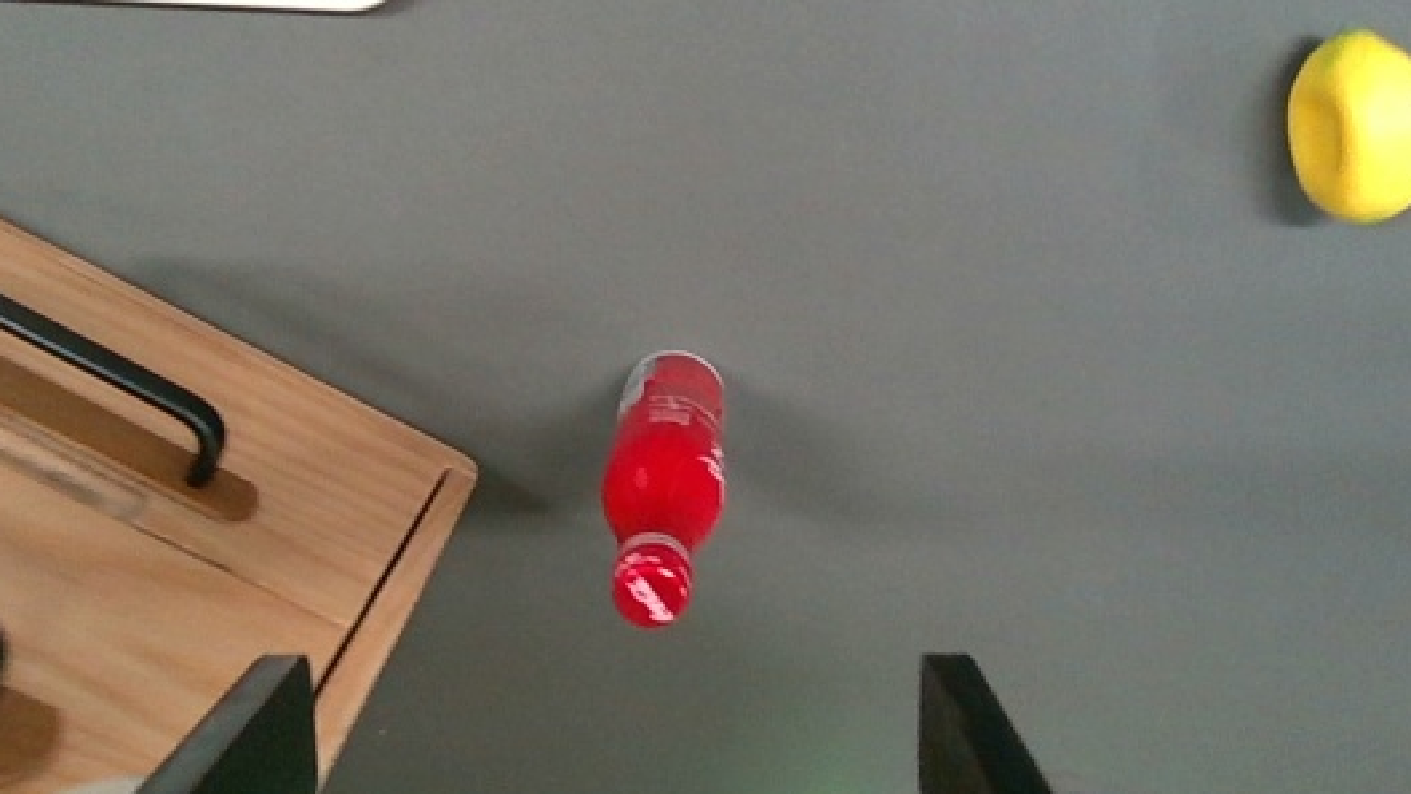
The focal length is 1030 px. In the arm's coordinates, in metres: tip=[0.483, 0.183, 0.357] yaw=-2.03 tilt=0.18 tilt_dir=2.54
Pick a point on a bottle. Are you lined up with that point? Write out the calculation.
Bottle: at (666, 453)
Where the gripper would land: (670, 208)
Error right in the picture ≈ 0.000 m
Error up in the picture ≈ -0.081 m
Picture right, in the arm's axes = (cos(yaw), sin(yaw)) = (cos(-2.03), sin(-2.03)) = (-0.443, -0.896)
Picture up, in the arm's axes = (-sin(yaw), cos(yaw)) = (0.896, -0.443)
Move = error right * picture right + error up * picture up = 0.000 * (-0.443, -0.896) + (-0.081) * (0.896, -0.443) = (-0.073, 0.036) m
Goal = tip + move = (0.483, 0.183) + (-0.073, 0.036) = (0.410, 0.219) m
Length of the move = sqrt((-0.073)^2 + 0.036^2) = 0.081 m
Lined up (within 0.02 m)? 0.081 >= 0.02, so no
